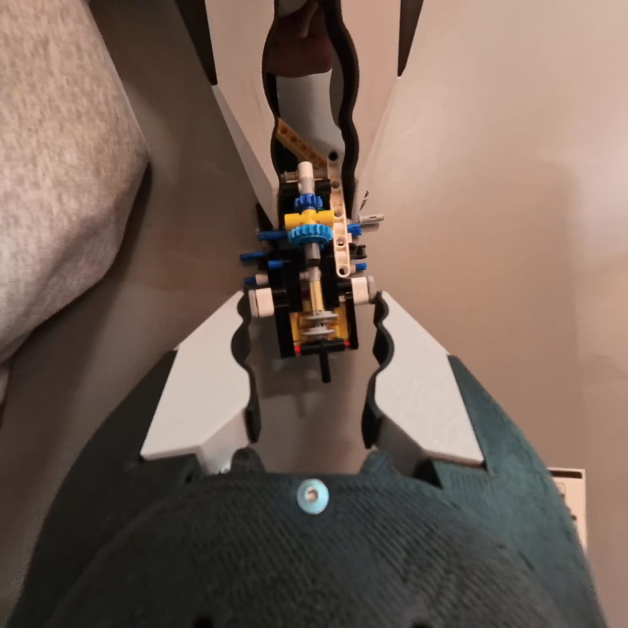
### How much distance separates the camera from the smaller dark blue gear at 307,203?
126 mm

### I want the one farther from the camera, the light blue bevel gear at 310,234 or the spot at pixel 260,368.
The spot at pixel 260,368

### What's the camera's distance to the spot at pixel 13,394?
169 mm

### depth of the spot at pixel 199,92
190 mm

